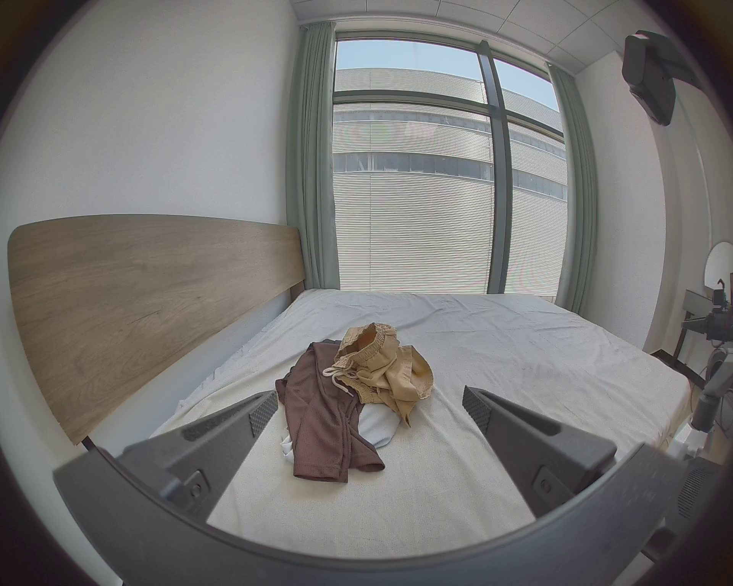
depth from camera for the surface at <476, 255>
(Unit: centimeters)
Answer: 155.5 cm.
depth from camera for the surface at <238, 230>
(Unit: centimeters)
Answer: 71.7 cm.
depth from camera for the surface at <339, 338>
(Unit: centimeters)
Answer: 77.2 cm.
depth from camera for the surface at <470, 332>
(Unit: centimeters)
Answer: 81.9 cm.
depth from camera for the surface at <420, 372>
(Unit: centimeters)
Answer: 53.0 cm.
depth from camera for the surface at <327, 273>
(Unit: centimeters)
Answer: 148.2 cm.
